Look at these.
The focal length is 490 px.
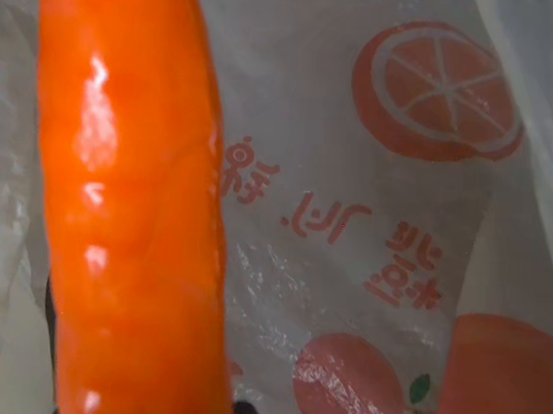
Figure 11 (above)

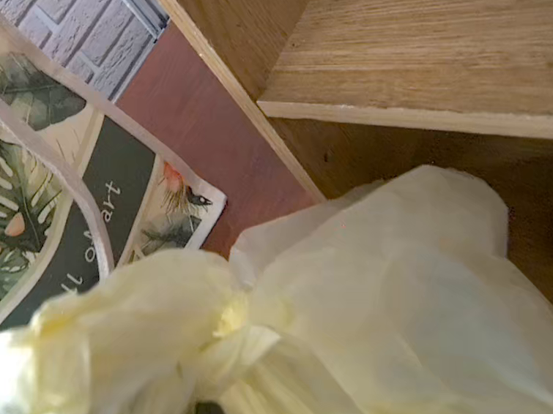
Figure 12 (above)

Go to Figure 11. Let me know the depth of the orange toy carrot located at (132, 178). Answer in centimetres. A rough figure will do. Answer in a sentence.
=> The estimated depth of the orange toy carrot located at (132, 178) from the camera is 6 centimetres.
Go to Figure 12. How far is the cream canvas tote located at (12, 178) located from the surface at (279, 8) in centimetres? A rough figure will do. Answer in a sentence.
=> Between the cream canvas tote located at (12, 178) and the surface at (279, 8), the distance is 19 centimetres.
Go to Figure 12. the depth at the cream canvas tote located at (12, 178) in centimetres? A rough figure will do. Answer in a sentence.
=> The cream canvas tote located at (12, 178) has a depth from the camera of 28 centimetres.
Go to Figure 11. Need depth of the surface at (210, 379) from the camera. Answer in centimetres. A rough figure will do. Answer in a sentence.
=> The surface at (210, 379) sits 7 centimetres from the camera.
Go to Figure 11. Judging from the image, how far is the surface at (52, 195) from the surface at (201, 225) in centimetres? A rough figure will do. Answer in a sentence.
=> Between the surface at (52, 195) and the surface at (201, 225), the distance is 2 centimetres.
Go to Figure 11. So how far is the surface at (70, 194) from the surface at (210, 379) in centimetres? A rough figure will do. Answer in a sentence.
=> The surface at (70, 194) and the surface at (210, 379) sit about 3 centimetres from each other.
